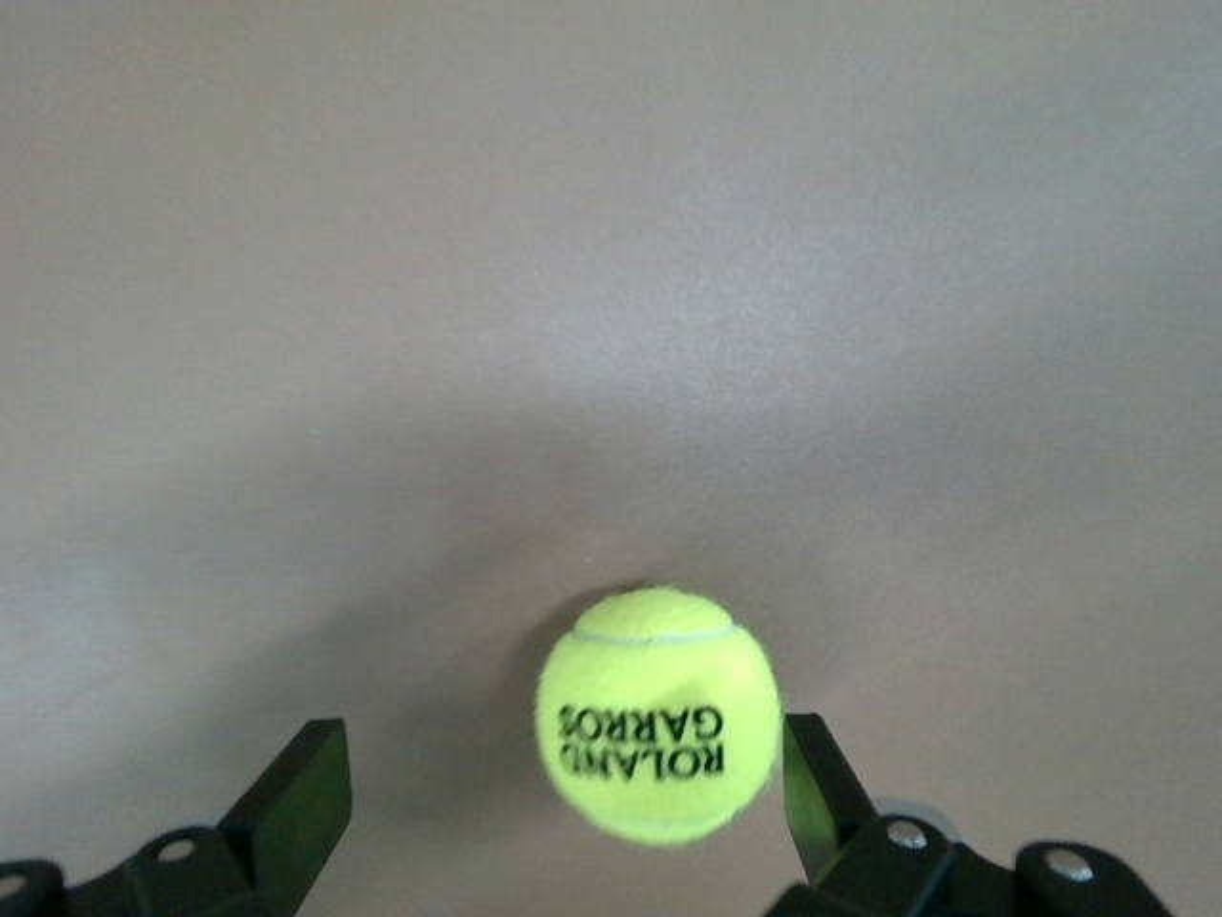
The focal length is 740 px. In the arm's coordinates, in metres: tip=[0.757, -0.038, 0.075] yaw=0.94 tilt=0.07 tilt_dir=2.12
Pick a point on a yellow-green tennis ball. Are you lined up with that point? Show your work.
Yellow-green tennis ball: at (655, 702)
Spot straight below the gripper: (571, 671)
Error right in the picture ≈ 0.022 m
Error up in the picture ≈ -0.005 m
Picture right, in the arm's axes = (cos(yaw), sin(yaw)) = (cos(0.94), sin(0.94)) = (0.590, 0.808)
Picture up, in the arm's axes = (-sin(yaw), cos(yaw)) = (-0.808, 0.590)
Move = error right × picture right + error up × picture up = 0.022 × (0.590, 0.808) + (-0.005) × (-0.808, 0.590) = (0.017, 0.015) m
Target = tip + move = (0.757, -0.038) + (0.017, 0.015) = (0.774, -0.023) m
Distance to move = √(0.017² + 0.015²) = 0.023 m
Lined up (within 0.02 m)? 0.023 ≥ 0.02, so no
